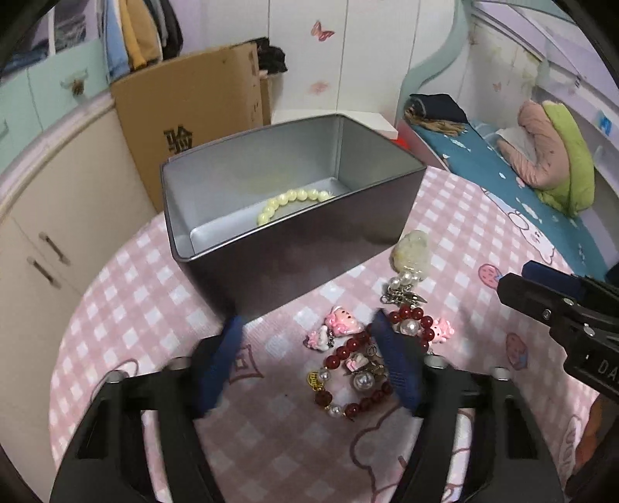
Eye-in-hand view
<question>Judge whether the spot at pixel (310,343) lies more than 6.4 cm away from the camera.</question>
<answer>yes</answer>
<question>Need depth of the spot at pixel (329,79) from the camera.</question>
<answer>106.1 cm</answer>
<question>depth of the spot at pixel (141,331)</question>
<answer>12.8 cm</answer>
